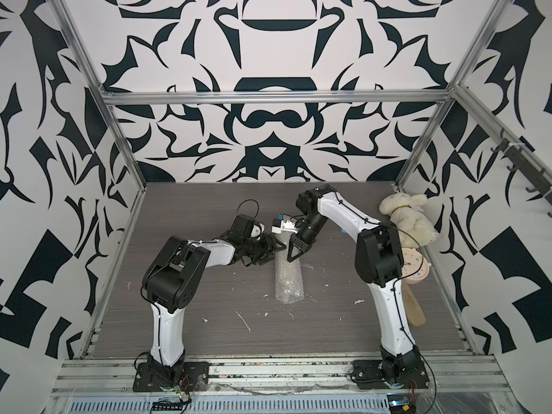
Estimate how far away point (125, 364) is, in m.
0.783
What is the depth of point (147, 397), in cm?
72.6
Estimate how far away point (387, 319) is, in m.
0.638
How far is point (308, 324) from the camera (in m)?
0.855
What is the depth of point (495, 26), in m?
0.770
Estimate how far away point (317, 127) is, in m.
1.066
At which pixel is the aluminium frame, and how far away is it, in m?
(87, 394), 0.726 m
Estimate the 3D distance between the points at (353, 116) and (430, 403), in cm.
91.7
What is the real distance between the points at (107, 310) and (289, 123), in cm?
90.4
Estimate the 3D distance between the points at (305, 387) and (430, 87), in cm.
103.4
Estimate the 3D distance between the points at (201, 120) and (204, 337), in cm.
76.0
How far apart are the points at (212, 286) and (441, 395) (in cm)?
71.5
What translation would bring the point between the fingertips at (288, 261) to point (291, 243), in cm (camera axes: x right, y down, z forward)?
0.7, -6.1, -2.9
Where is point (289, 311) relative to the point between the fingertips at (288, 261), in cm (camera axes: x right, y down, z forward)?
0.2, 15.6, -1.8
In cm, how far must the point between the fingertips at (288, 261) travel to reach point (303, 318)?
18.2
